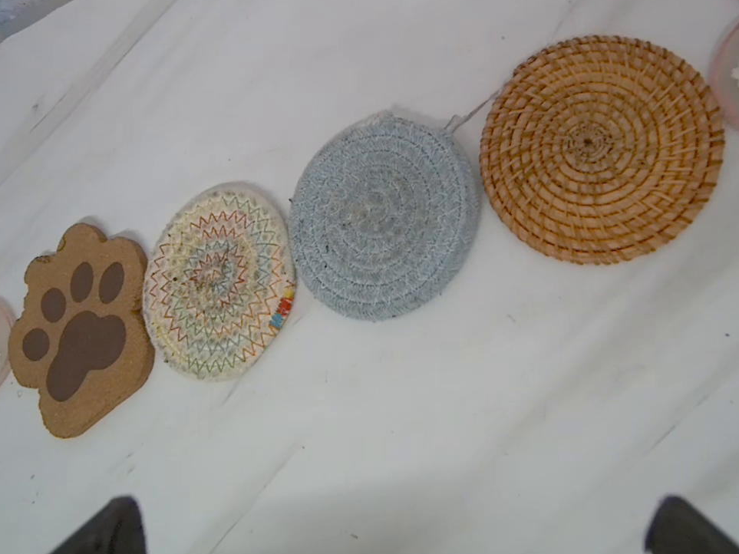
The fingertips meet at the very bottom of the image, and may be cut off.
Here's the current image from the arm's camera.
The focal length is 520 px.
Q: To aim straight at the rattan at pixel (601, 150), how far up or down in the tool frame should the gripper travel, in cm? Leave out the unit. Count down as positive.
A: -1.1
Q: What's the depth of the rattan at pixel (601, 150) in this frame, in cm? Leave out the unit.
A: 24.3
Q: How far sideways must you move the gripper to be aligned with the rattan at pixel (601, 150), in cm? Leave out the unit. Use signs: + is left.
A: -10.2
